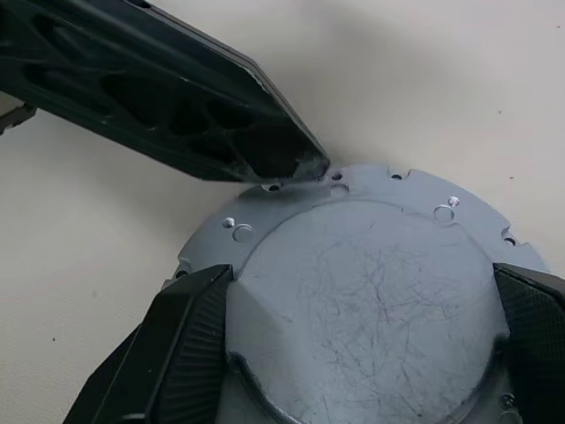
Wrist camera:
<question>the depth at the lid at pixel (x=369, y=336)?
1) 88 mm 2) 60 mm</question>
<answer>1</answer>
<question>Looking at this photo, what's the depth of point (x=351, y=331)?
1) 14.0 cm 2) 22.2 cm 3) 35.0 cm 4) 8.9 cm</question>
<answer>4</answer>
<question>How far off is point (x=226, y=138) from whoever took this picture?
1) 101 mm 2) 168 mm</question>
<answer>1</answer>
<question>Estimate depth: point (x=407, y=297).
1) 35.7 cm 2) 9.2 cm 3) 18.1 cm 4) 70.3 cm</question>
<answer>2</answer>
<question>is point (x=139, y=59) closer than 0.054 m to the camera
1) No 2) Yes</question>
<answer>1</answer>
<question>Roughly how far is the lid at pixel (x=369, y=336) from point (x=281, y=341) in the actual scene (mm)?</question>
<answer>17 mm</answer>
